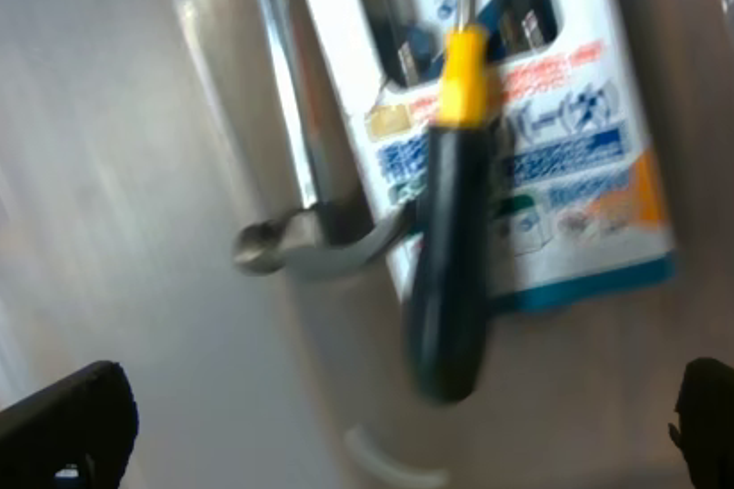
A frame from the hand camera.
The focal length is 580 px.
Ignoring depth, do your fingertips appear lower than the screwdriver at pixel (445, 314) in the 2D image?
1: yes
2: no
1
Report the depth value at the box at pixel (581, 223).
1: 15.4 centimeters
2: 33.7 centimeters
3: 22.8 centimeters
1
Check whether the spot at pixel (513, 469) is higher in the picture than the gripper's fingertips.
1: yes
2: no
2
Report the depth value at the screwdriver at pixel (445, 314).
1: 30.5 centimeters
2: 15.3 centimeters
2
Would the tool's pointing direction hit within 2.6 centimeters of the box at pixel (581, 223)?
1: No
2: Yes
1
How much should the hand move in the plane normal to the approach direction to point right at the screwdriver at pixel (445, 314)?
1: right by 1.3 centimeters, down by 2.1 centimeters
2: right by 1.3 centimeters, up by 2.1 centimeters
1
